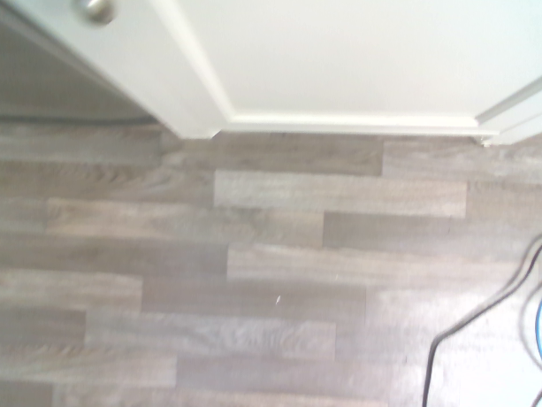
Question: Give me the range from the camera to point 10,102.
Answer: approx. 78.6 cm

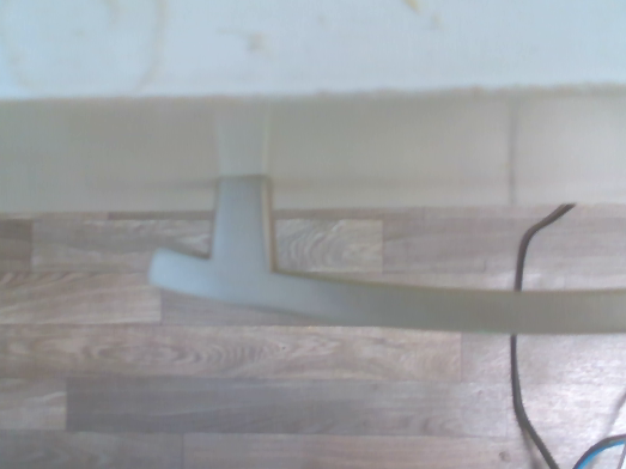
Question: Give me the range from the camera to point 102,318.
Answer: approx. 91.0 cm

